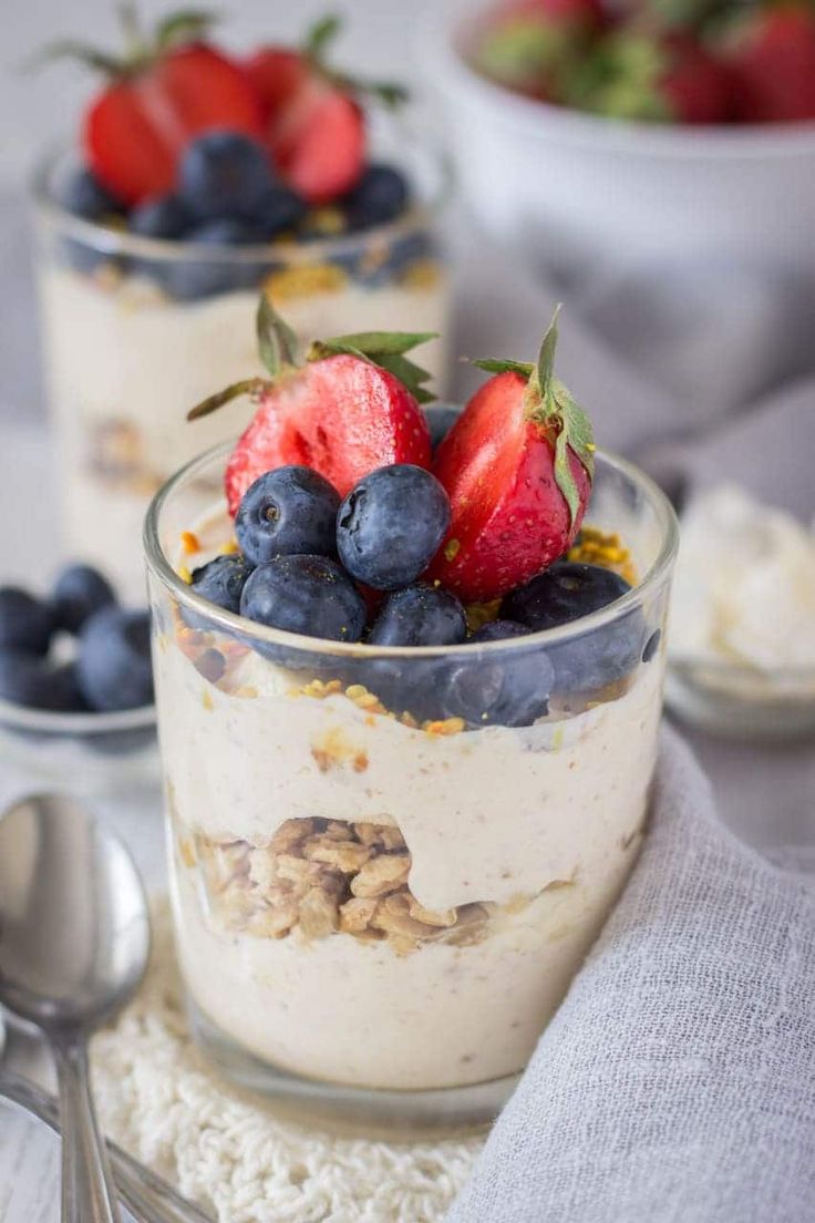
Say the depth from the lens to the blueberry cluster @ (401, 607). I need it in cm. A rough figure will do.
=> 32
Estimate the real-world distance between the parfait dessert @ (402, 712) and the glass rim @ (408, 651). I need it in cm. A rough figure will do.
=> 1
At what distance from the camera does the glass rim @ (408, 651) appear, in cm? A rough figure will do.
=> 31
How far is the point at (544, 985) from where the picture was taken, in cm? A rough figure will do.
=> 35
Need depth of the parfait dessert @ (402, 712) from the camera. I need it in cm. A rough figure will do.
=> 32
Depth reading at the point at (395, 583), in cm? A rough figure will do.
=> 33
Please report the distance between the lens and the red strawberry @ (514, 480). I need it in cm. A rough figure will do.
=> 33
